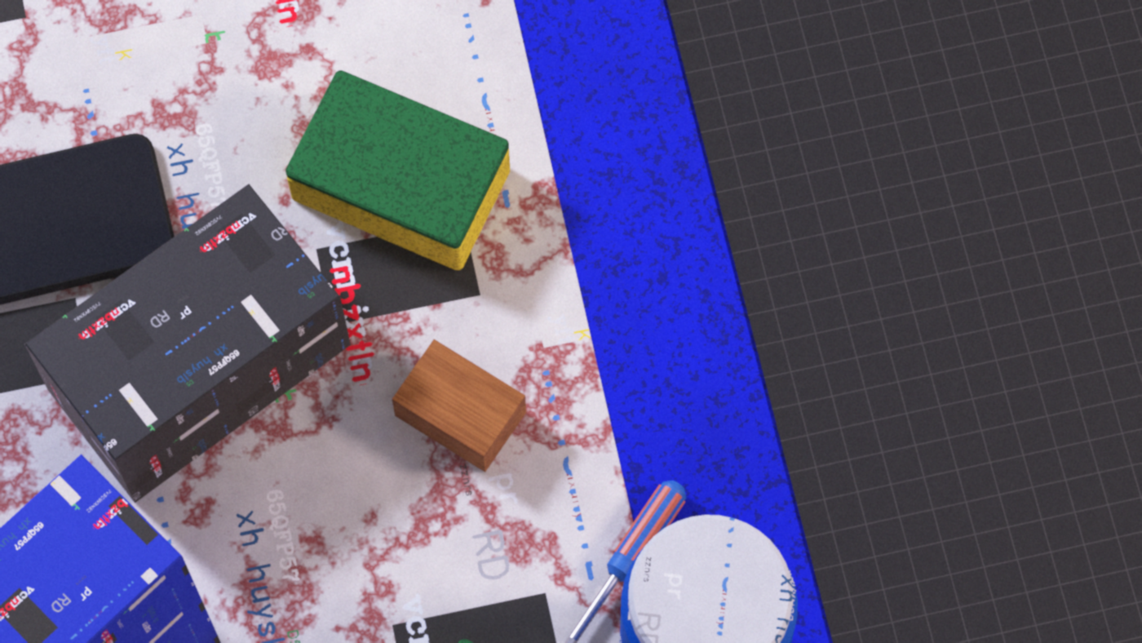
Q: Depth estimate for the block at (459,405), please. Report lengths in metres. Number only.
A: 1.57
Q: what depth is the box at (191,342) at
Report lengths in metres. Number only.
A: 1.53
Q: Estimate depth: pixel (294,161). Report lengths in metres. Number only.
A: 1.60
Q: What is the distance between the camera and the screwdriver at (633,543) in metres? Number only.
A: 1.56
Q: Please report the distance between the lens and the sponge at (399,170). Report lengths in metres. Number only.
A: 1.60
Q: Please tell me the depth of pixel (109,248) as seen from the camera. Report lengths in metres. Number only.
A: 1.62
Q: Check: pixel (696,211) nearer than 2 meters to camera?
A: yes
